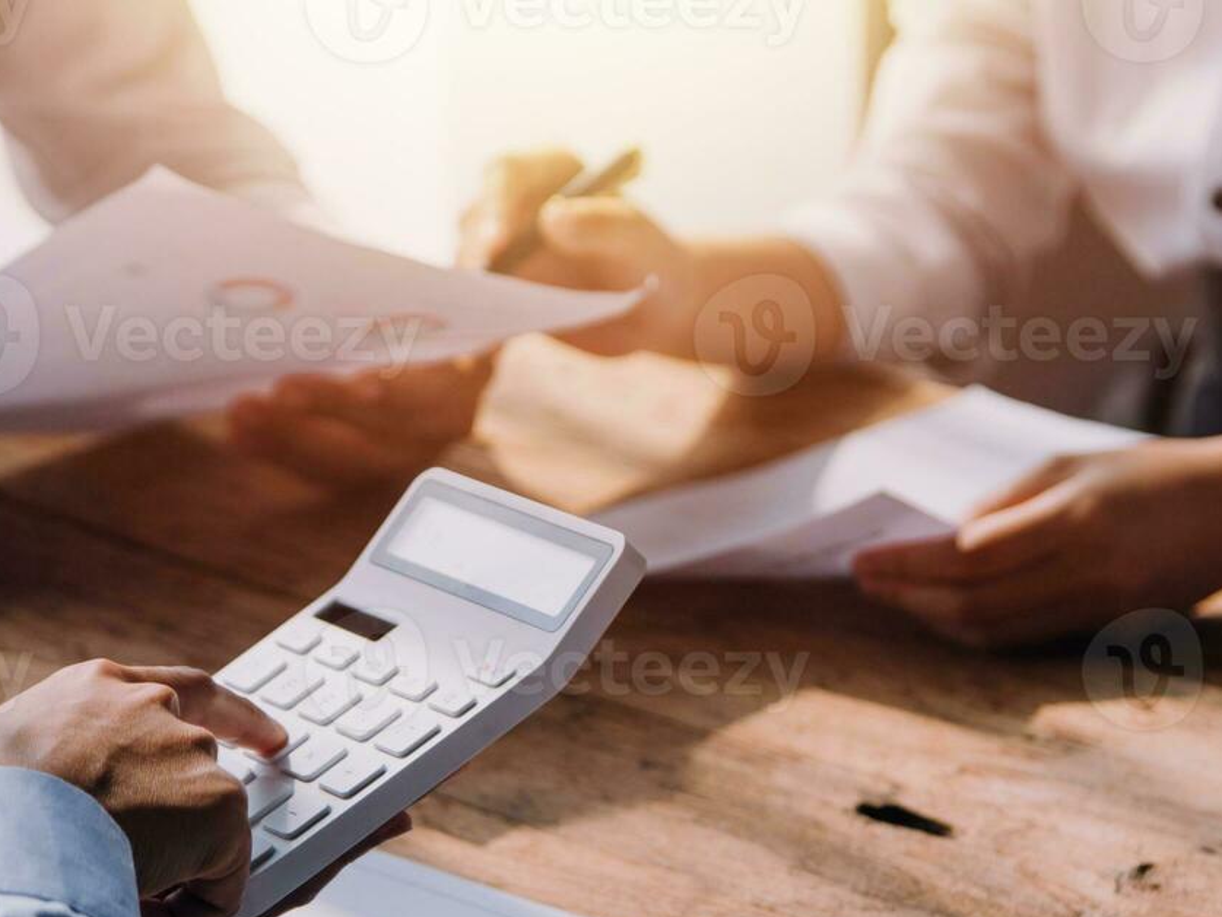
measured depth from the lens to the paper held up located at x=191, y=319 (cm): 122.1
